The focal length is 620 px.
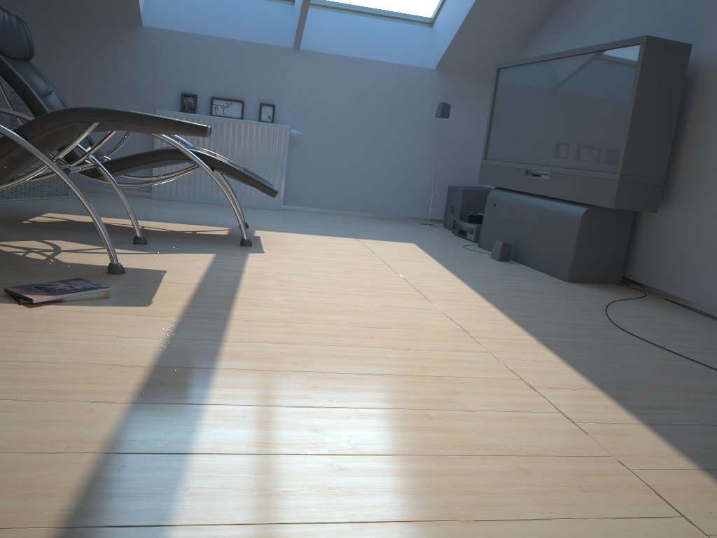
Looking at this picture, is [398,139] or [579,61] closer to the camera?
[579,61]

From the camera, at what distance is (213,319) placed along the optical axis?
2266mm

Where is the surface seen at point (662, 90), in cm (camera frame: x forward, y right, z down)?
(348, 170, -100)

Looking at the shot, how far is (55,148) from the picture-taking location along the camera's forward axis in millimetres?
2955

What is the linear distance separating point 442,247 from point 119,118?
2682 mm

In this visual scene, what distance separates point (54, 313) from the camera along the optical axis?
2121 millimetres

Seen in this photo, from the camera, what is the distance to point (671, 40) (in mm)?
3427

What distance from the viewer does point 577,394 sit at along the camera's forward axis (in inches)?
75.8

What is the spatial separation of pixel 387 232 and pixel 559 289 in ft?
6.26

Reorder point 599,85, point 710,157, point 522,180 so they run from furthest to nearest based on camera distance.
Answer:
point 522,180 > point 599,85 > point 710,157

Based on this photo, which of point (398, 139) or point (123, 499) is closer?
point (123, 499)

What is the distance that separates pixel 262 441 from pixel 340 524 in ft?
1.10

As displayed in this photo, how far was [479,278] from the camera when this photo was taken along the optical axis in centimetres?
366

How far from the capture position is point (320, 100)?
5.90m

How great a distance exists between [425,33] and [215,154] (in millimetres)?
2940

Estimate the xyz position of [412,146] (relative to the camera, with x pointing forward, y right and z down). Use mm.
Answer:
(6175, 533, -1215)

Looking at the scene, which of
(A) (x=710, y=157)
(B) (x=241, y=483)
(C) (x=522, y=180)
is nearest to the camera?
(B) (x=241, y=483)

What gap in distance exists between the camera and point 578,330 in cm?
270

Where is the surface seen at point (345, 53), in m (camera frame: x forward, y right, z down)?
(5.87, -0.12, -2.04)

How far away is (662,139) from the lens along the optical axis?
3549 mm

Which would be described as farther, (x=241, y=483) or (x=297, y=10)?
(x=297, y=10)

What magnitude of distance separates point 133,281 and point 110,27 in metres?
3.71

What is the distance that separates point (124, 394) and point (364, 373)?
0.69 metres
